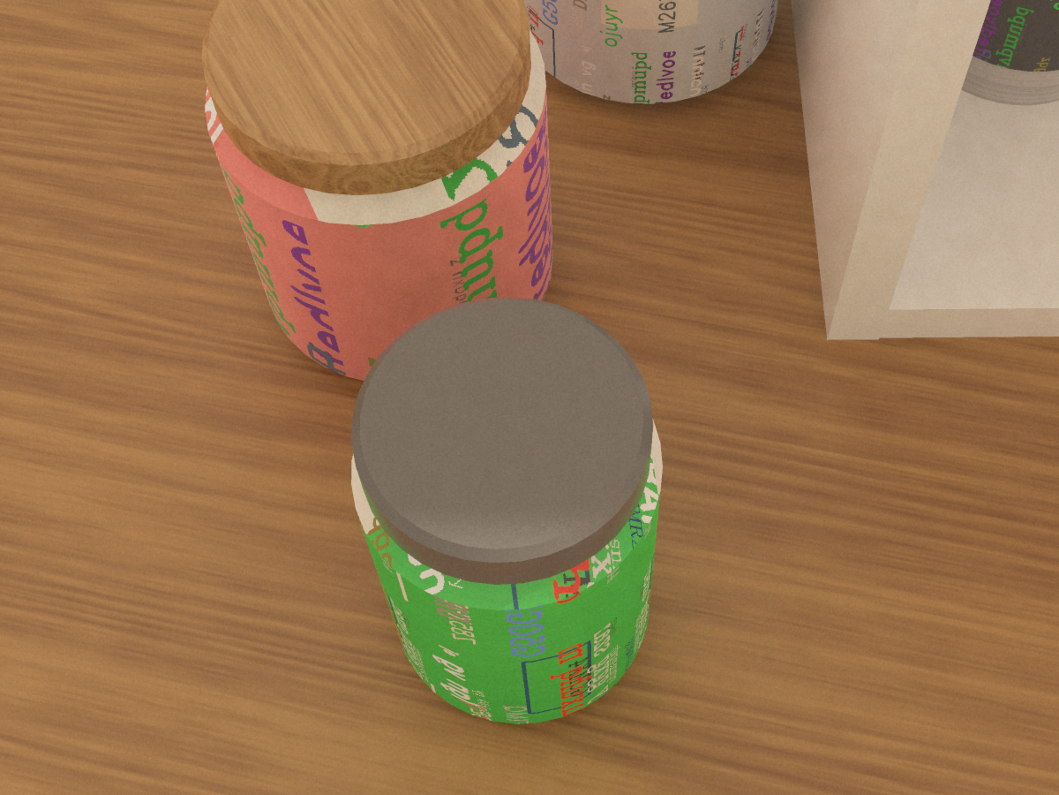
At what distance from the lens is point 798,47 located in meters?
0.46

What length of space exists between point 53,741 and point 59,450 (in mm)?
85

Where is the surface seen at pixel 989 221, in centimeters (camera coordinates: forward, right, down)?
(41.3, 13.4, -5.1)

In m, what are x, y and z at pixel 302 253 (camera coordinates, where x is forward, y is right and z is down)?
(0.355, -0.057, -0.036)

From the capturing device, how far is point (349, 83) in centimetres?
33.4

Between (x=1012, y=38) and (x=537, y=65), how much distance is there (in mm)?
150

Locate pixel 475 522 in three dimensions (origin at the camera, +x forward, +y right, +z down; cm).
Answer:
(27.5, -1.0, 2.4)

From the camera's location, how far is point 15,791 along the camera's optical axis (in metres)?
0.36

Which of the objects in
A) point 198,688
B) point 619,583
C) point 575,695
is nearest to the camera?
point 619,583

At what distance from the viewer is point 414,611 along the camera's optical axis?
1.009ft

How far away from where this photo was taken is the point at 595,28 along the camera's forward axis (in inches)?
16.86

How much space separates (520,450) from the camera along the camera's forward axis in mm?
282

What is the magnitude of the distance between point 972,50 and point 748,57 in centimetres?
15.0

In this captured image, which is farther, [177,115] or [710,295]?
[177,115]

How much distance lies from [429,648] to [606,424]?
0.252ft

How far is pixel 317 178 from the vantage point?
1.085 ft

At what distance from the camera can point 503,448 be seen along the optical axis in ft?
0.93

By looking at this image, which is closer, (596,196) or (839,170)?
(839,170)

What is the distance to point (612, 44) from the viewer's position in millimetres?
431

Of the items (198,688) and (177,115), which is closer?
(198,688)

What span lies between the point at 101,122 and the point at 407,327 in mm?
156

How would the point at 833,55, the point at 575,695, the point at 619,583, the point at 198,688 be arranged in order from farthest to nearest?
the point at 833,55 → the point at 198,688 → the point at 575,695 → the point at 619,583

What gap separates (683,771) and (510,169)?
6.09 inches
